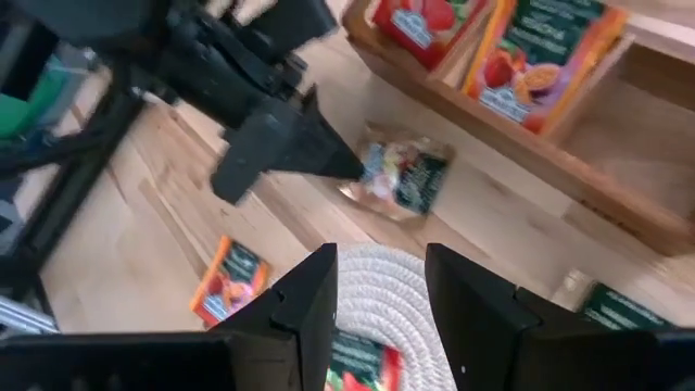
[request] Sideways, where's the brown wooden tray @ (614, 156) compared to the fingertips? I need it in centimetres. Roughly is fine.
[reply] right: 14 cm
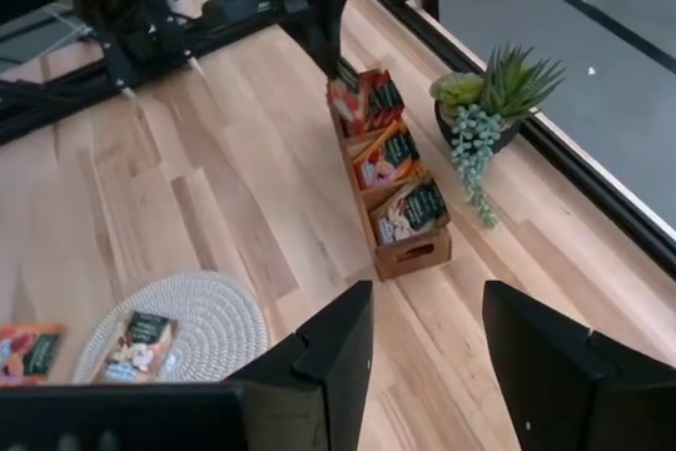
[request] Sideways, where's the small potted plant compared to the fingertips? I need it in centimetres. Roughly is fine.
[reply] right: 8 cm
